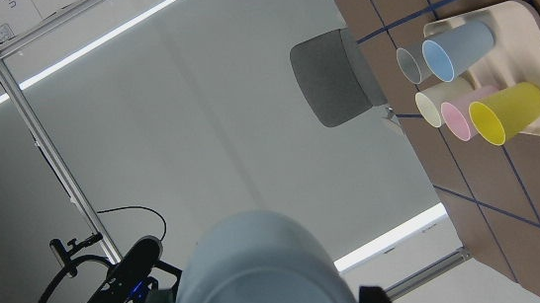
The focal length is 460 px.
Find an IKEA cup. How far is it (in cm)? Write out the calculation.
Pixel: (500, 114)
Opposite edges: (500, 92), (519, 131)
Span in the image = √((519 - 500)² + (131 - 92)²) = 43 px
True span ≈ 6.4 cm
Distance from the camera = focal length × true span / span in the image = 460 × 6.4 / 43 = 68.5 cm
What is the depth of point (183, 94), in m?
2.234
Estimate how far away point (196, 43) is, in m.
2.215
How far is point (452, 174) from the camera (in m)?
1.173
